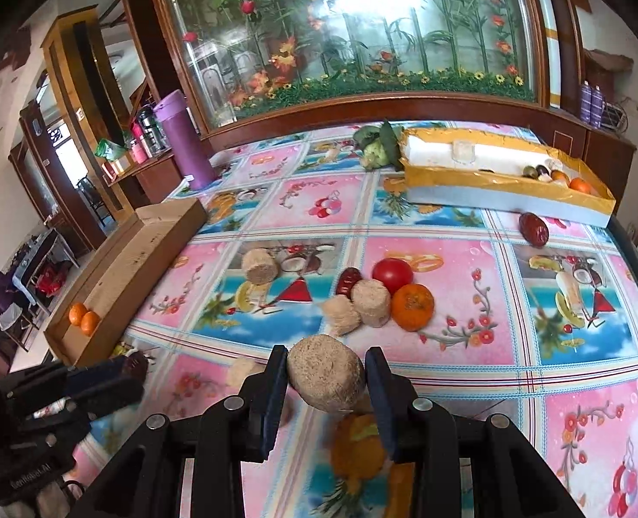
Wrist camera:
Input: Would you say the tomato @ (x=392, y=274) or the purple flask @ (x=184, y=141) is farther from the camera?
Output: the purple flask
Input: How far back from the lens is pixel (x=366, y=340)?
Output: 17.8 centimeters
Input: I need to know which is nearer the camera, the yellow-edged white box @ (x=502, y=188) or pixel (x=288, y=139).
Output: the yellow-edged white box @ (x=502, y=188)
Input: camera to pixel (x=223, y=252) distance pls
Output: 30.2 centimeters
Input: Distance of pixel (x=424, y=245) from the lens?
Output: 23.4 centimeters
